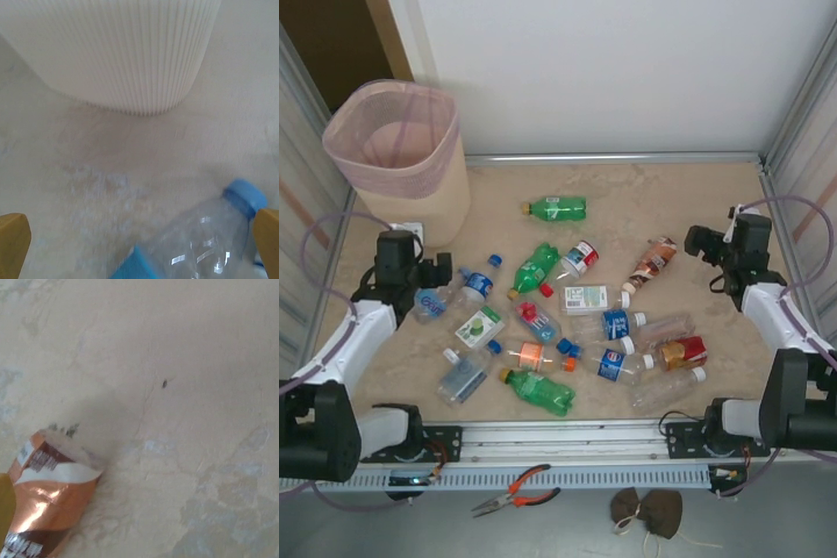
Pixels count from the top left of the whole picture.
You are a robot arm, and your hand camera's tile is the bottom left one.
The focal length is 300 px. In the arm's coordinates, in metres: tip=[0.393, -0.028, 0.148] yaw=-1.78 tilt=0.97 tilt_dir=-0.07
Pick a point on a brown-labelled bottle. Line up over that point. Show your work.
Brown-labelled bottle: pixel (46, 496)
Going straight down, the gripper lands at: (202, 517)
Gap right in the image ≈ -0.088 m
Gap up in the image ≈ 0.008 m
Image right, in the arm's axes = (cos(yaw), sin(yaw)) = (cos(-1.78), sin(-1.78)) = (-0.208, -0.978)
Image up, in the arm's axes = (-sin(yaw), cos(yaw)) = (0.978, -0.208)
Move = gap right × image right + gap up × image up = -0.088 × (-0.208, -0.978) + 0.008 × (0.978, -0.208) = (0.026, 0.084) m
Target = tip + move = (0.393, -0.028) + (0.026, 0.084) = (0.419, 0.056) m
Distance to move = √(0.026² + 0.084²) = 0.088 m
Already lined up (within 0.02 m)? 0.088 ≥ 0.02, so no
